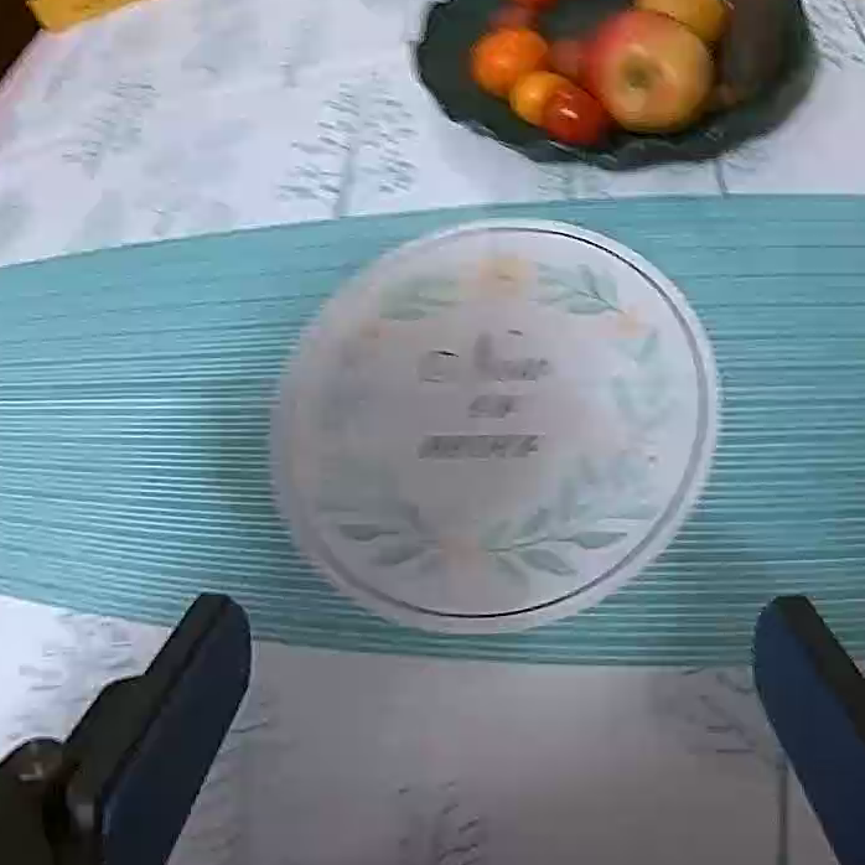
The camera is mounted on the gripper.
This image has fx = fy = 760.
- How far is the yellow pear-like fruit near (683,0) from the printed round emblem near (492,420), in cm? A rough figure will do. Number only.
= 26
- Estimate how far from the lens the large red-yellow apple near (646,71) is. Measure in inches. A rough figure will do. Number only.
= 14
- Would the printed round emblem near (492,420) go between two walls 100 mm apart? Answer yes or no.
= no
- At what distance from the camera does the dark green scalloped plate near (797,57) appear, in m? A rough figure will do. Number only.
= 0.37
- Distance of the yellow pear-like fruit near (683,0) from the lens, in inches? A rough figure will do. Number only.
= 15
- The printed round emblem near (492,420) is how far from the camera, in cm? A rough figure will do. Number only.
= 33
